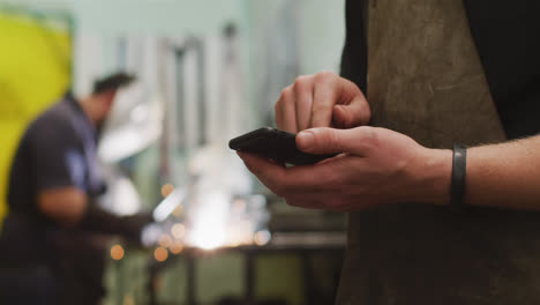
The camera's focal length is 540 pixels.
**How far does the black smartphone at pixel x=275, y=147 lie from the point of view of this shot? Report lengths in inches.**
21.5in

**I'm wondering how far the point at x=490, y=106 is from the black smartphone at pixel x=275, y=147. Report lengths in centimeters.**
24.0cm

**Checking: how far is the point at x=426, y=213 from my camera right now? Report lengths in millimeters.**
600mm

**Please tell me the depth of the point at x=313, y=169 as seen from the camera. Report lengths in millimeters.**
540mm

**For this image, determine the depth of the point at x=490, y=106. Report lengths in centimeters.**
58.2cm

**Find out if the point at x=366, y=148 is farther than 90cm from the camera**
no

